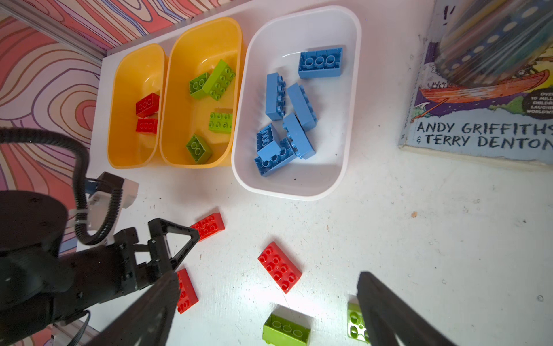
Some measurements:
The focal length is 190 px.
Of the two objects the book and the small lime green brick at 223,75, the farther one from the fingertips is the small lime green brick.
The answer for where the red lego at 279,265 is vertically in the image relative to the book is down.
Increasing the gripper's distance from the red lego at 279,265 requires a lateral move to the left.
